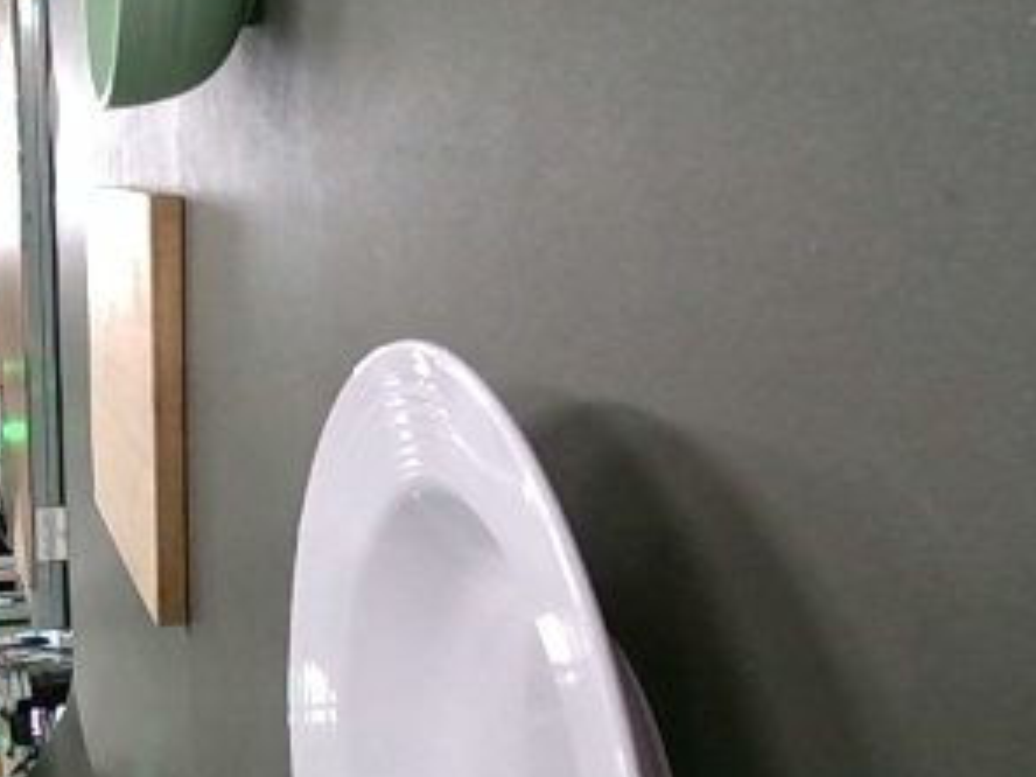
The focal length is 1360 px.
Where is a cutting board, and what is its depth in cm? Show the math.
Location: (134, 232)
Opposite edges: (134, 193), (140, 596)
Size in pixels = sqrt((140 - 134)^2 + (596 - 193)^2) = 403 px
Physical size: about 23.8 cm
Distance = focal length * physical size / size in pixels = 1360 * 23.8 / 403 = 80.3 cm
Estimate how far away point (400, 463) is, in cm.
29.8
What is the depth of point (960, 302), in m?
0.18
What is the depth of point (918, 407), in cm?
19.1
